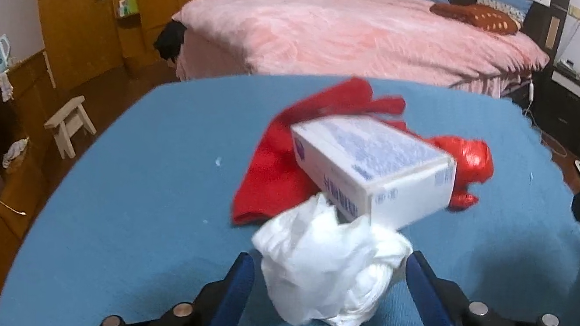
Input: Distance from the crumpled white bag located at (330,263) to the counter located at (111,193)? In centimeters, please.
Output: Best guess: 21.2 centimeters.
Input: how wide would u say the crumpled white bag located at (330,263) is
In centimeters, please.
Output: 6.1 centimeters
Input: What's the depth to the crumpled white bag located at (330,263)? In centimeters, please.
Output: It's roughly 9.8 centimeters from the lens.
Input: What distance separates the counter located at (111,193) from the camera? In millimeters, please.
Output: 180 millimeters.
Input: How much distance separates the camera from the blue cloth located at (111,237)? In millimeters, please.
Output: Somewhere near 150 millimeters.
